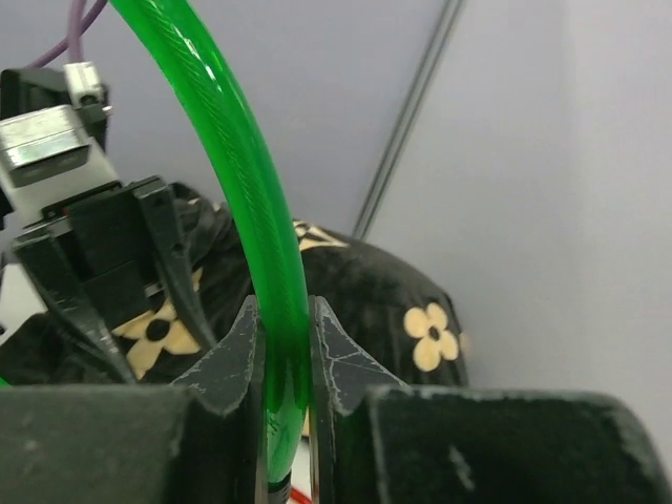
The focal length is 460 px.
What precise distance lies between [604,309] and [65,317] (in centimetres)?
66.2

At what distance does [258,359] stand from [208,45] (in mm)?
65

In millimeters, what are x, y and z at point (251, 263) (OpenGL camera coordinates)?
(-20, -3, -106)

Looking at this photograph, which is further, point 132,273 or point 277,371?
point 132,273

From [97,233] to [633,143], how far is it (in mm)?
661

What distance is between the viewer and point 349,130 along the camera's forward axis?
934mm

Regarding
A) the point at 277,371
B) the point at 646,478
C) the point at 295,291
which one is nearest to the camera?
the point at 646,478

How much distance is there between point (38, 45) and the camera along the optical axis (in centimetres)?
61.3

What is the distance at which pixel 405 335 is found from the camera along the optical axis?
0.641 metres

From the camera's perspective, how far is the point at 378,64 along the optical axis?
0.880m

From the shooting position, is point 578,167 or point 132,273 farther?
point 578,167

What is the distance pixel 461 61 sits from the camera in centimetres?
86.5

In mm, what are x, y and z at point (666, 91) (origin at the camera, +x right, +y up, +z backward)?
(410, 200, -601)

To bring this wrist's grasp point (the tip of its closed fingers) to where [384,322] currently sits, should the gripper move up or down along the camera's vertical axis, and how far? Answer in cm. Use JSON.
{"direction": "down", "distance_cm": 8.1}

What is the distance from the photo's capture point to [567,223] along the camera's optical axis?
0.696 m

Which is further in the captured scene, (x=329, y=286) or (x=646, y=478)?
(x=329, y=286)

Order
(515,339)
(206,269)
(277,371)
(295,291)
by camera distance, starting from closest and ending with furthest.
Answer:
(277,371), (295,291), (206,269), (515,339)

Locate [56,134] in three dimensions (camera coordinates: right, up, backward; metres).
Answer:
(-0.143, 0.060, -0.219)

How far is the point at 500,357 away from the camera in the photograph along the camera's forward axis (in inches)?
30.91

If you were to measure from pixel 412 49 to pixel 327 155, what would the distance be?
0.852 ft

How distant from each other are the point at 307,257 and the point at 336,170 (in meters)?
0.364

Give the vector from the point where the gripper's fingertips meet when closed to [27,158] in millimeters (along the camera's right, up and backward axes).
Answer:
(-138, 64, -62)

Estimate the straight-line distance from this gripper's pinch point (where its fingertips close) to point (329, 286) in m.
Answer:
0.494

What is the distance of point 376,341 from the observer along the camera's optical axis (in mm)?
624

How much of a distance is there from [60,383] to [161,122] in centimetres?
44.5

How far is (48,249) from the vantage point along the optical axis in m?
0.232

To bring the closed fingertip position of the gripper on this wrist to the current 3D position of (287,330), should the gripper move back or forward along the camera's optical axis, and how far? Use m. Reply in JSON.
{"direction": "back", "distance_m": 0.038}
